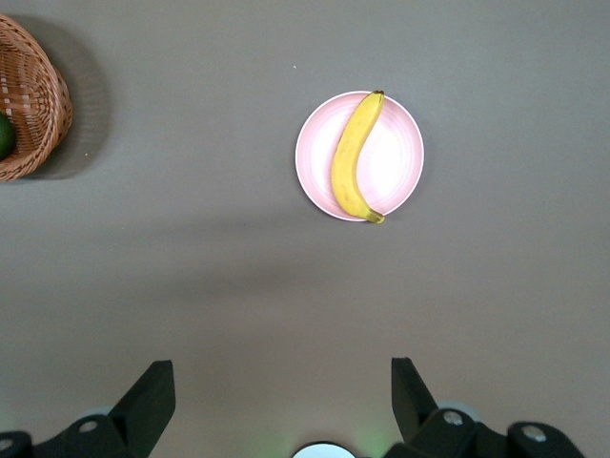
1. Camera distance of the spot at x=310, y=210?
Approximately 61.0 centimeters
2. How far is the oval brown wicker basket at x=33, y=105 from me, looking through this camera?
Approximately 57.9 centimeters
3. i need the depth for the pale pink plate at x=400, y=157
Approximately 57.6 centimeters
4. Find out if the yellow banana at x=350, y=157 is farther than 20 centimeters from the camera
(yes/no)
Yes
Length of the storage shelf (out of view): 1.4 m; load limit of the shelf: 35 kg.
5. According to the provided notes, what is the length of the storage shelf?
1.4 m
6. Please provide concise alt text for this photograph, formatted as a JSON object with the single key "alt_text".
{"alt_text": "A banana on a pink plate on a grey surface, with part of a basket at the left and black gripper parts along the bottom."}
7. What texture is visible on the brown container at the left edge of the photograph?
Woven wicker
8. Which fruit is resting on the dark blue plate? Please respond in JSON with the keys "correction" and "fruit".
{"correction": "The plate is pale pink, not dark blue.", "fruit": "banana"}
